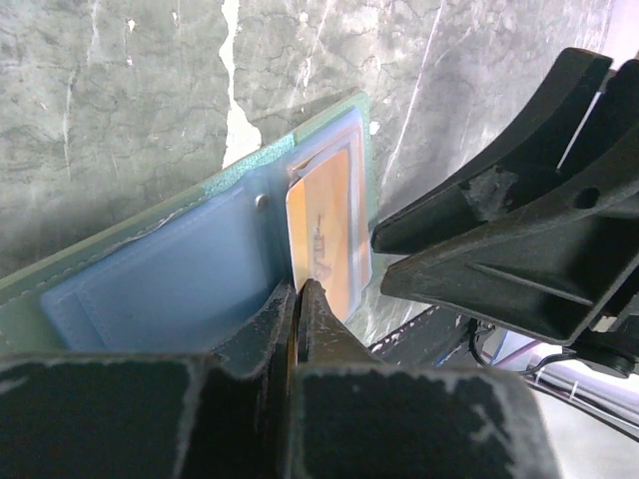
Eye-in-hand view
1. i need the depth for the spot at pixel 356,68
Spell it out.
seventeen centimetres
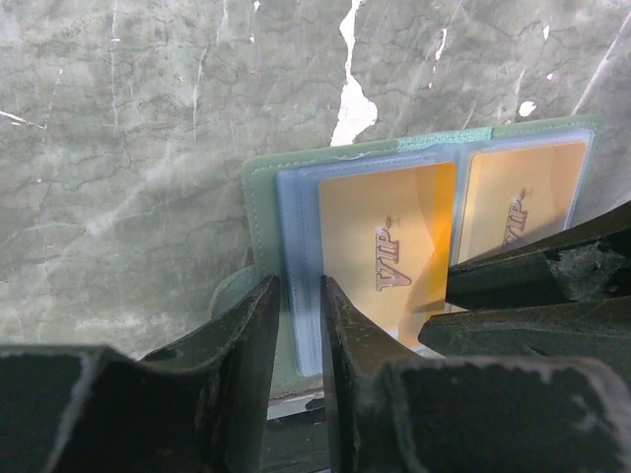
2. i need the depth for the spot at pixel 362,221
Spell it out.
fifteen centimetres
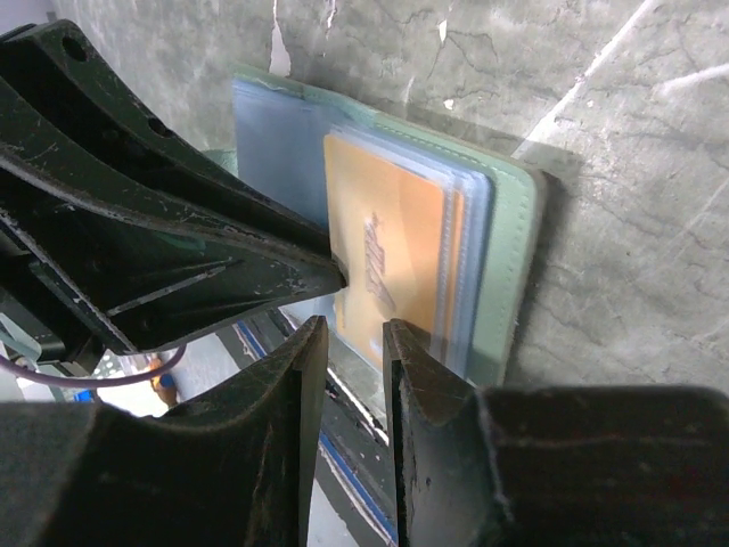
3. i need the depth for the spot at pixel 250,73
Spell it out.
nineteen centimetres
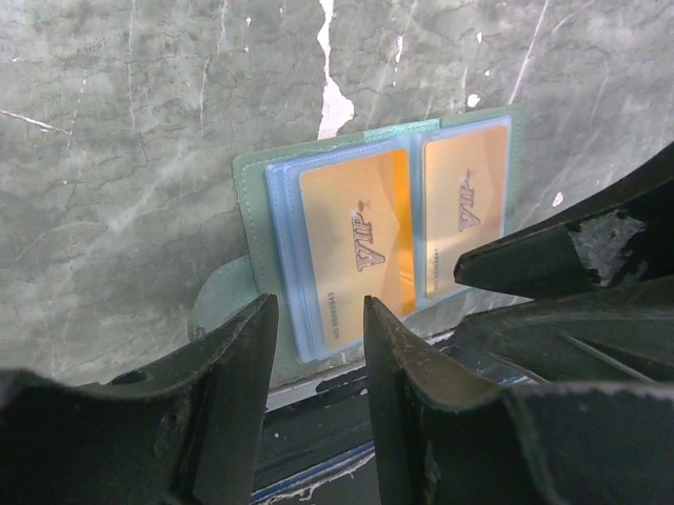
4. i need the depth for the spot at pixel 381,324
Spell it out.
eleven centimetres
